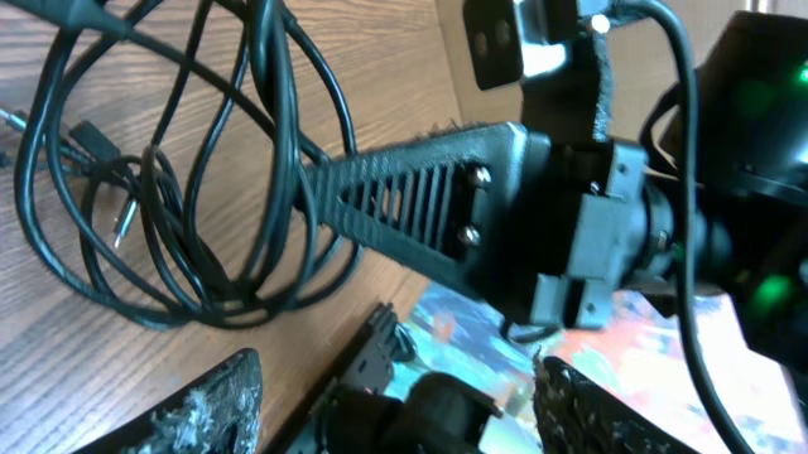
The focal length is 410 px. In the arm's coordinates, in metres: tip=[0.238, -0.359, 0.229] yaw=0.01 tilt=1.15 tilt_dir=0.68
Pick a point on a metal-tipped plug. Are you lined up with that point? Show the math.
Metal-tipped plug: pixel (130, 207)
Where the gripper would land if it went straight down: (8, 322)
Gap right in the image: about 0.049 m
Gap up in the image: about 0.070 m
Image right, in the arm's axes = (cos(yaw), sin(yaw)) = (cos(0.01), sin(0.01)) = (1.000, 0.010)
Image up, in the arm's axes = (-sin(yaw), cos(yaw)) = (-0.010, 1.000)
Move = gap right * image right + gap up * image up = 0.049 * (1.000, 0.010) + 0.070 * (-0.010, 1.000) = (0.048, 0.070) m
Target = tip + move = (0.238, -0.359) + (0.048, 0.070) = (0.286, -0.289) m
Distance to move = sqrt(0.048^2 + 0.070^2) = 0.085 m
Lined up (within 0.02 m)? 0.085 >= 0.02, so no
